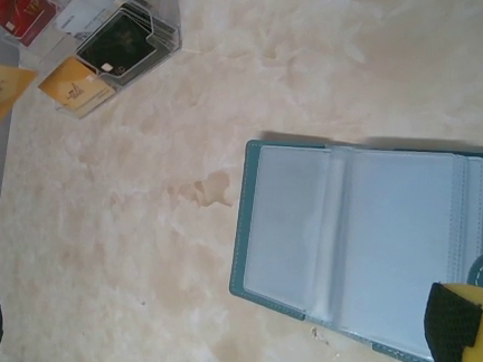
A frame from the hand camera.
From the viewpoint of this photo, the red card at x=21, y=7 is 44.9 centimetres away.
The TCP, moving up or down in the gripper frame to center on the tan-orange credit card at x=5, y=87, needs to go 6.1 centimetres down.
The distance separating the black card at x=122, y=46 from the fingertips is 34.5 centimetres.
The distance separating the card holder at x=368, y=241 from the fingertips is 16.1 centimetres.
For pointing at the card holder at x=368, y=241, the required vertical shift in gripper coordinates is down.
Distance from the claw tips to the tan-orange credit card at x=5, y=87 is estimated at 37.8 centimetres.
